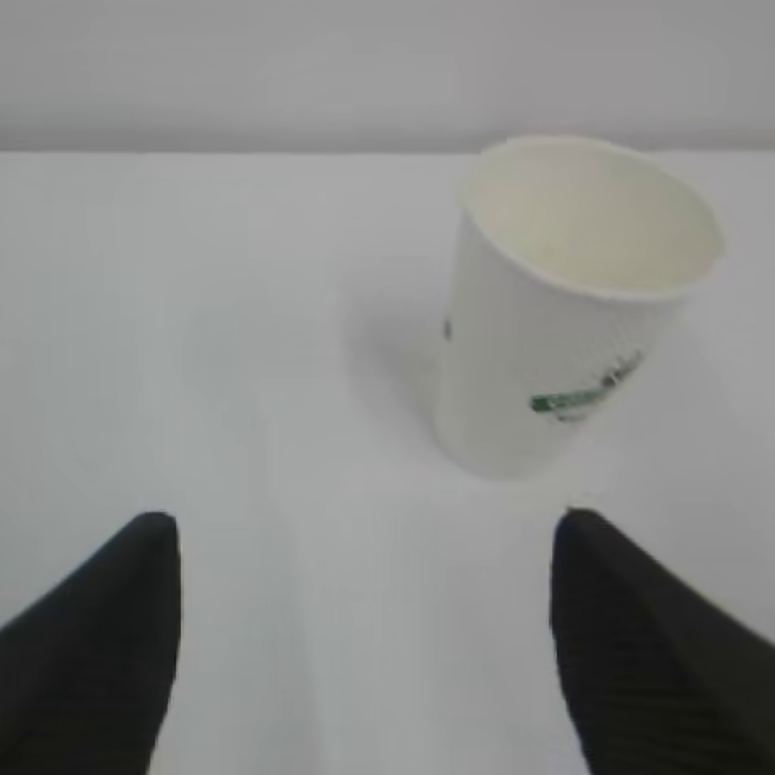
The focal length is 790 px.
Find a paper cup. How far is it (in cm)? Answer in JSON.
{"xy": [561, 307], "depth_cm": 23.2}
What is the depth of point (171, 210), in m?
0.416
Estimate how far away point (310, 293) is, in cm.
38.3
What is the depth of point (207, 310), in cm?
36.6
